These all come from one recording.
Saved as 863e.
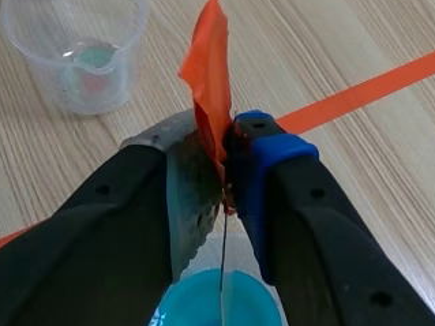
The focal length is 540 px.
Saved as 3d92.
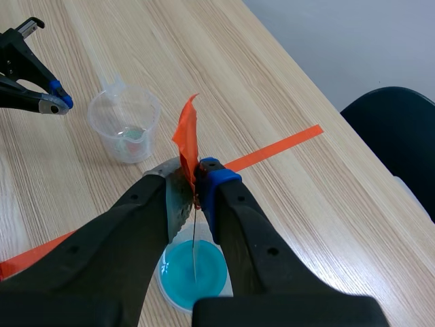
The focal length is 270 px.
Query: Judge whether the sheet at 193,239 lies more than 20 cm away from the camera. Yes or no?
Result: Yes.
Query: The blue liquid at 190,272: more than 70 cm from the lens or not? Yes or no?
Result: No.
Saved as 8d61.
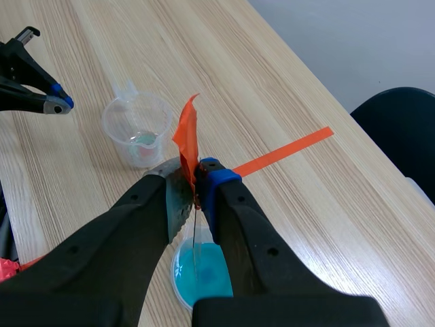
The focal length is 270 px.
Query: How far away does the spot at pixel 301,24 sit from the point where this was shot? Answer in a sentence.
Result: The estimated depth of the spot at pixel 301,24 from the camera is 89.2 cm.
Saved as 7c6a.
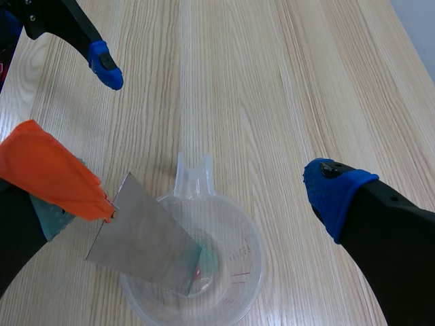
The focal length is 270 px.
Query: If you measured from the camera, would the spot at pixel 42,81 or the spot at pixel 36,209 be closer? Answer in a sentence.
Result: For the spot at pixel 42,81 versus the spot at pixel 36,209, closer to the camera is the spot at pixel 36,209.
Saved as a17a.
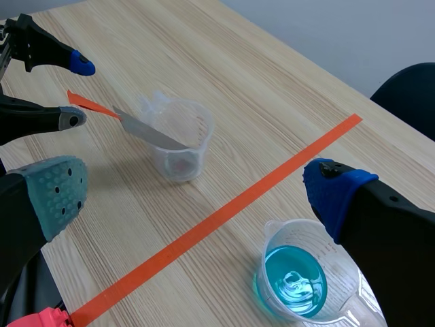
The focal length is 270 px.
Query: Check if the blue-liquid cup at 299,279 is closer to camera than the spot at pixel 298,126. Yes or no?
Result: Yes.
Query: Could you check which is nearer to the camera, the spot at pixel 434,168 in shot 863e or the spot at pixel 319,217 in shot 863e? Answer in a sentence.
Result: Out of the spot at pixel 434,168 in shot 863e and the spot at pixel 319,217 in shot 863e, closest to the camera is the spot at pixel 319,217 in shot 863e.
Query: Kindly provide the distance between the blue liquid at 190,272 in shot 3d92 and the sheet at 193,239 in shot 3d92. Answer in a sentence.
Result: Taking depth into account, the blue liquid at 190,272 in shot 3d92 and the sheet at 193,239 in shot 3d92 are 4.2 cm apart.
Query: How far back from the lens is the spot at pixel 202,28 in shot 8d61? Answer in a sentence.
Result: The estimated depth of the spot at pixel 202,28 in shot 8d61 from the camera is 59.8 cm.
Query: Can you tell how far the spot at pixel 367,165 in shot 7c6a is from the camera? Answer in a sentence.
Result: The camera sees the spot at pixel 367,165 in shot 7c6a at a depth of 32.9 cm.
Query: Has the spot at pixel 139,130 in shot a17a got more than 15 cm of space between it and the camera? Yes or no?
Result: Yes.
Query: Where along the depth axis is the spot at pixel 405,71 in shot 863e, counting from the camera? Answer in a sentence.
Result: The picture puts the spot at pixel 405,71 in shot 863e at a depth of 46.3 cm.
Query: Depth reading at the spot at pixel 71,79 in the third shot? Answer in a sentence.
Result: In camera coordinates, the spot at pixel 71,79 in the third shot has a depth of 48.6 cm.
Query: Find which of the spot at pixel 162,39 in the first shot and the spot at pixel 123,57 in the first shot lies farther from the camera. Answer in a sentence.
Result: From the camera's viewpoint, the farther of the spot at pixel 162,39 in the first shot and the spot at pixel 123,57 in the first shot is the spot at pixel 162,39 in the first shot.
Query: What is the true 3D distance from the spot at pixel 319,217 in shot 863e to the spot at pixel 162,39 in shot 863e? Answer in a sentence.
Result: A string stretched from the spot at pixel 319,217 in shot 863e to the spot at pixel 162,39 in shot 863e would measure 40.0 cm.
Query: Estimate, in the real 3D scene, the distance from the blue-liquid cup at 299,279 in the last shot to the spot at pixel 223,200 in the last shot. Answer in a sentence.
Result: distance from the blue-liquid cup at 299,279 in the last shot to the spot at pixel 223,200 in the last shot is roughly 14.0 cm
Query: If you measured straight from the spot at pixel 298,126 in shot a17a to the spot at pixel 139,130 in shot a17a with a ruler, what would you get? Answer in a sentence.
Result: In the real scene, the spot at pixel 298,126 in shot a17a and the spot at pixel 139,130 in shot a17a are separated by 28.2 cm, point to point.
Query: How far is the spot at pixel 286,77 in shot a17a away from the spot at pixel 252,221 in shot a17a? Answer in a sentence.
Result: A straight line from the spot at pixel 286,77 in shot a17a to the spot at pixel 252,221 in shot a17a would be 33.3 cm long.
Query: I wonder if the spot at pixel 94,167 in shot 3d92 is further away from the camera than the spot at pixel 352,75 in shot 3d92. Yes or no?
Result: No.
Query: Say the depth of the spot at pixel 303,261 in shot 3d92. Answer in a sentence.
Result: The distance from the camera to the spot at pixel 303,261 in shot 3d92 is 39.2 cm.
